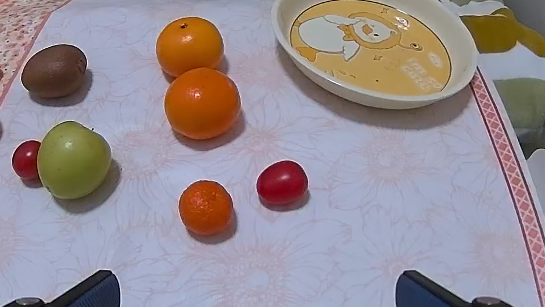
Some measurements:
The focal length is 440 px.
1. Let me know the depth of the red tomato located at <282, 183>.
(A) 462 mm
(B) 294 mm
B
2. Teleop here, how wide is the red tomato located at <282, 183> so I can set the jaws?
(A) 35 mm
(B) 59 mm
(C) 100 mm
A
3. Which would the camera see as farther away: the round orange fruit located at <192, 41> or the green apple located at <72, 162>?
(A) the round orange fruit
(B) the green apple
A
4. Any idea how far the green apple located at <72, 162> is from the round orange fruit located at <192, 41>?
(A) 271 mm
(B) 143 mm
B
